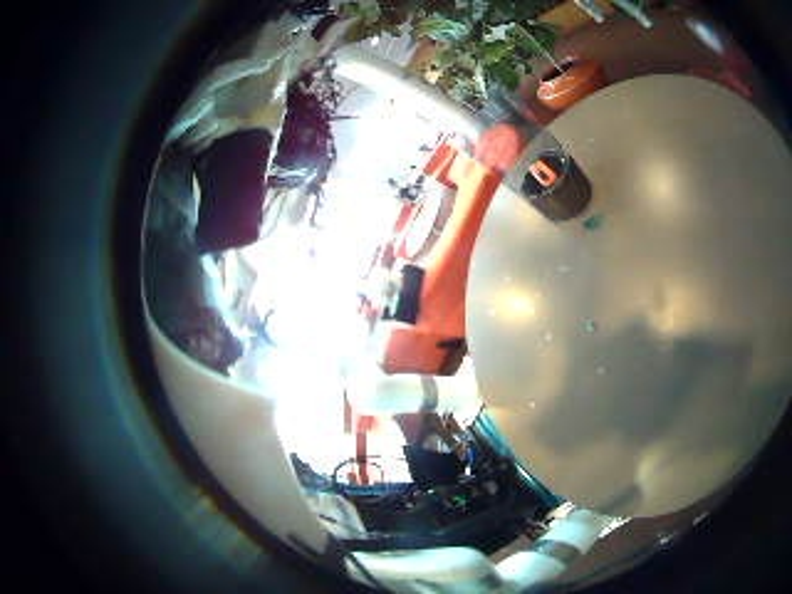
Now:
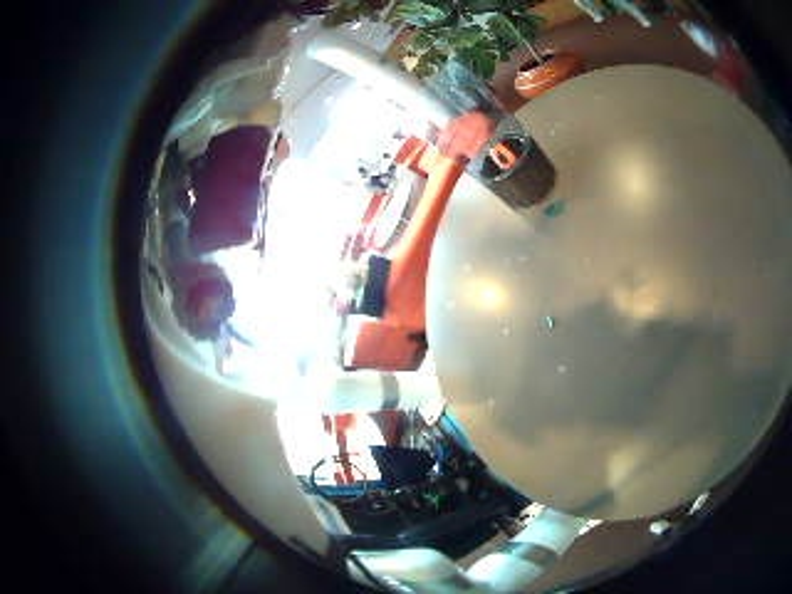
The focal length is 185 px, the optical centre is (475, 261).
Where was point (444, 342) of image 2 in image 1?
[483, 349]
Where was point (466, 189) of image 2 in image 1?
[504, 203]
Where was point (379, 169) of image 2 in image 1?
[408, 181]
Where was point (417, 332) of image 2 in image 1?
[448, 340]
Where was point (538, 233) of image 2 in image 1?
[577, 247]
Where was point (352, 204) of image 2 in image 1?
[382, 214]
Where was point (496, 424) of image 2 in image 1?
[534, 429]
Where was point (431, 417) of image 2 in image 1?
[466, 420]
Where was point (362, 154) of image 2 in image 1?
[390, 166]
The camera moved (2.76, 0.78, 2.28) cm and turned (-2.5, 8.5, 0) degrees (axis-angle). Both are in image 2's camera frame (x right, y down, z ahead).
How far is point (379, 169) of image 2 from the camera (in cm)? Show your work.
Match in image 1: (408, 181)
Lens distortion: too large to triangulate
Depth by eye ≈ 436.0 cm
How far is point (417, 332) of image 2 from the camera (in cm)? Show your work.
Match in image 1: (448, 340)
Lens distortion: small
Corrected for the turn = (448, 340) rotated by (2.5, -8.5, 0) degrees = (420, 333)
Disparity in x = 420 − 417 = 3 px, too small to triangulate
Depth by eye ≈ 155.1 cm
